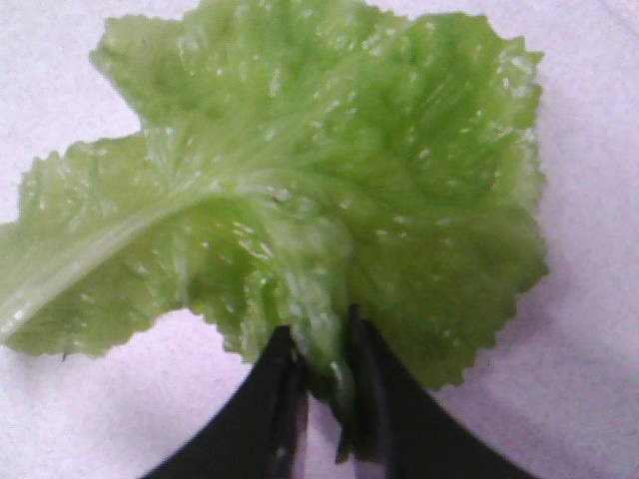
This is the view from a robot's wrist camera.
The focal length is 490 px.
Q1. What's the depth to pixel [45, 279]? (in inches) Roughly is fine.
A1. 5 in

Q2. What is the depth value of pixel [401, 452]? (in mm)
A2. 66 mm

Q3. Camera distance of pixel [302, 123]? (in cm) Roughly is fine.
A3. 12 cm

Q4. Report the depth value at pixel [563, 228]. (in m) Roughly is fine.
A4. 0.14 m

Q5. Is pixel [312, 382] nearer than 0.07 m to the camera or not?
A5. no

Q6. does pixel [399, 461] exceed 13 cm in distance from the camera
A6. no

